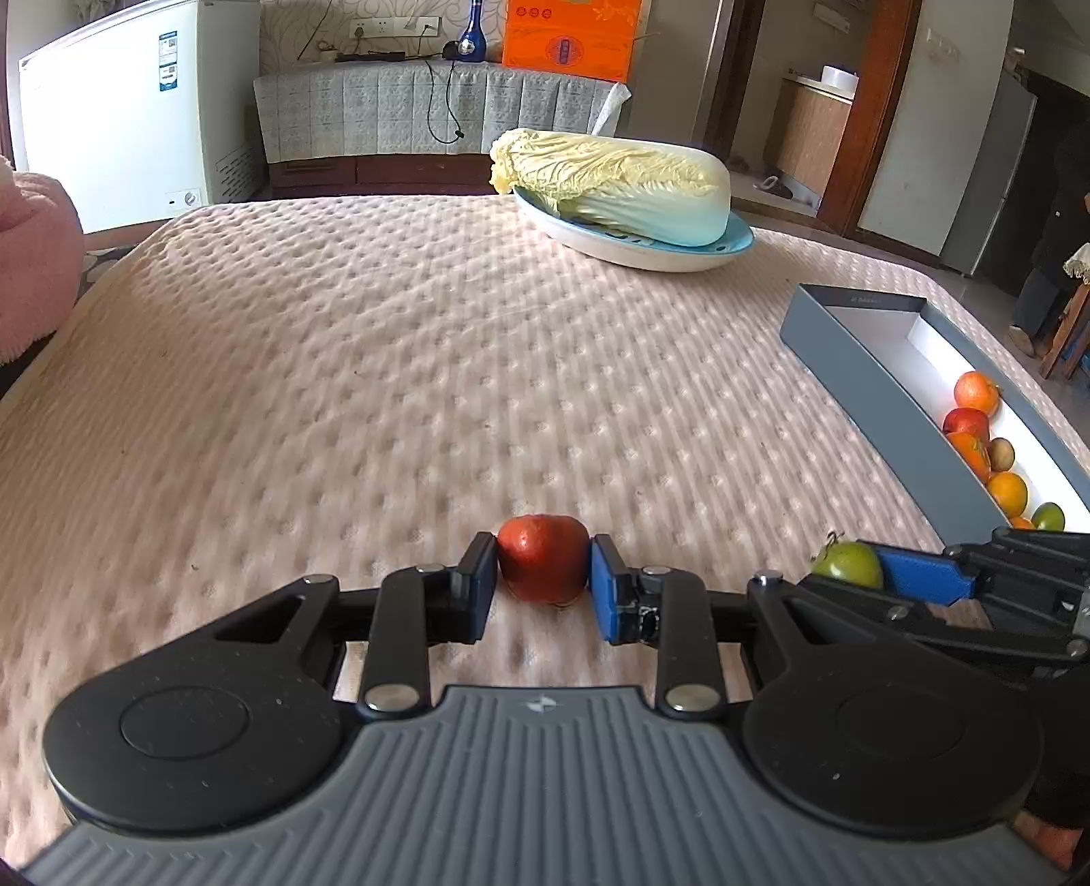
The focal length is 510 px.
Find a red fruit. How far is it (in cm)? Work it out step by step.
Location: (543, 548)
Edge pixels: (543, 514), (543, 602)
Size in pixels = 602 - 514 = 88 px
True size: about 2.7 cm
Depth = focal length * true size / size in pixels = 510 * 2.7 / 88 = 15.6 cm
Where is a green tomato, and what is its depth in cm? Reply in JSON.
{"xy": [849, 561], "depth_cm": 15.9}
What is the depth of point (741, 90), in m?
2.691
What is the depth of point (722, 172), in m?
0.360
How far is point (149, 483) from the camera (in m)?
0.169
